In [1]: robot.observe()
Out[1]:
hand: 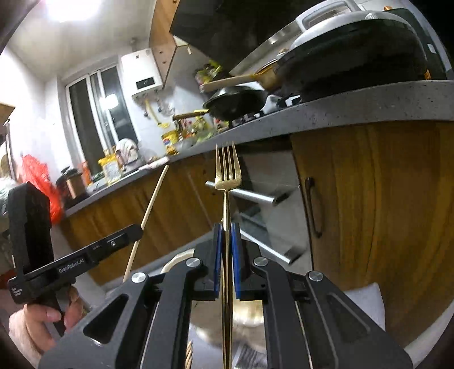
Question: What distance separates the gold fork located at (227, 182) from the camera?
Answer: 15.8 cm.

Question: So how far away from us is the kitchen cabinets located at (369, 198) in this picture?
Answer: 21.0 cm.

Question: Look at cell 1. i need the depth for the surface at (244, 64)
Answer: 95.4 cm.

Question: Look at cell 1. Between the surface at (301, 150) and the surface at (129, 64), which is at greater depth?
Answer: The surface at (129, 64).

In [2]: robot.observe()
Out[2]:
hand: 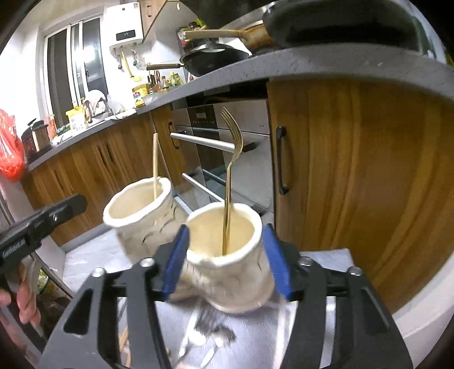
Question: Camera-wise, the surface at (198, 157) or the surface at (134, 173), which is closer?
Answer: The surface at (198, 157).

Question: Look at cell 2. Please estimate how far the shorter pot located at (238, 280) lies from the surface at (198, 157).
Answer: 62.0 cm.

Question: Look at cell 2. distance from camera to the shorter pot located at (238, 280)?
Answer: 13.6 cm.

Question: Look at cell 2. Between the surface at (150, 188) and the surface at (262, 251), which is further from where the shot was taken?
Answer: The surface at (150, 188).

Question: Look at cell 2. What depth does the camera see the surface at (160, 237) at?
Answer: 15.0 cm.

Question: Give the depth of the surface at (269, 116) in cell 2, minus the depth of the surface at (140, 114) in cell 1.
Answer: -124.7 cm.

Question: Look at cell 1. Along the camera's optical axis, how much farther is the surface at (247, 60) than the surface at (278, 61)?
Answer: 71.2 cm.

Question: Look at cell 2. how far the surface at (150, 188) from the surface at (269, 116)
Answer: 26.4 cm.

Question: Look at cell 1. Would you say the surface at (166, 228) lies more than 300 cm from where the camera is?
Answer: No.

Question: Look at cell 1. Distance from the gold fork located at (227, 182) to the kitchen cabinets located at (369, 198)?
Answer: 23.8 cm.

